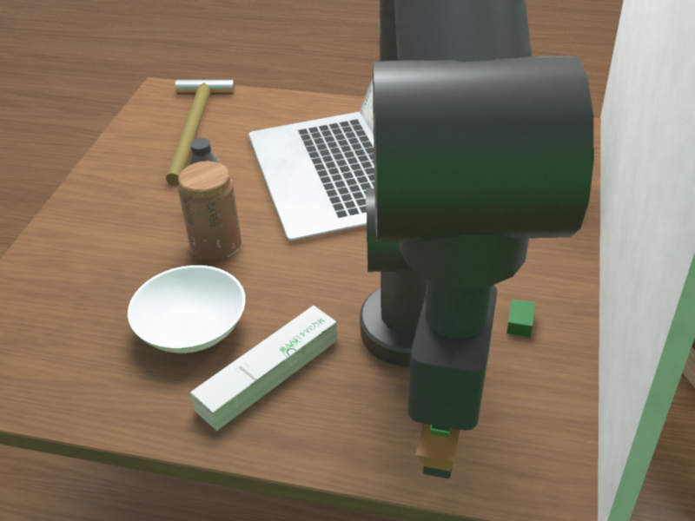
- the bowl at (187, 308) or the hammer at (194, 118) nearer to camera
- the bowl
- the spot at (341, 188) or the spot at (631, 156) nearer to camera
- the spot at (631, 156)
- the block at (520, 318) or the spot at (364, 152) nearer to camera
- the block at (520, 318)
